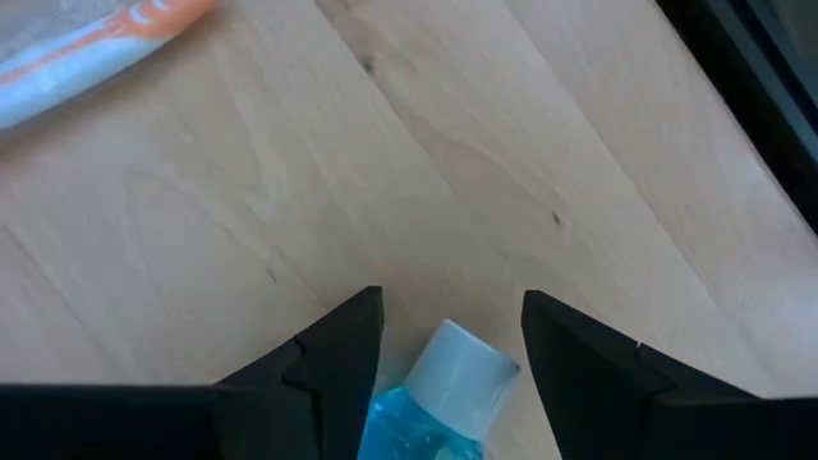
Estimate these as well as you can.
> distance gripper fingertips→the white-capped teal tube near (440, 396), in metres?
The fingertips are 0.023 metres from the white-capped teal tube near (440, 396).
